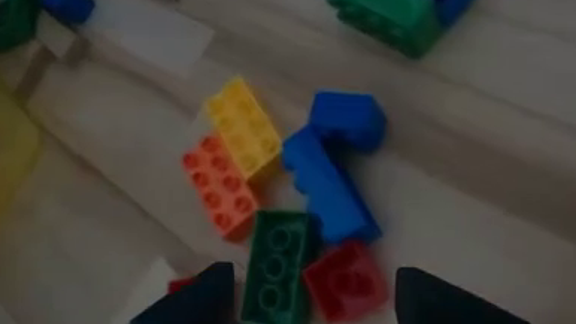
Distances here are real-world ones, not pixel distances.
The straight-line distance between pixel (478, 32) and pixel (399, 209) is 10.5 centimeters.
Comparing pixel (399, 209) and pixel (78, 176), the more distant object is pixel (78, 176).
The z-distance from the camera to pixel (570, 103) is 23.7 centimeters.
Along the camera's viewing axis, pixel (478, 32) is 26.8 centimeters out.
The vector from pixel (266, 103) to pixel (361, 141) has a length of 8.5 centimeters.
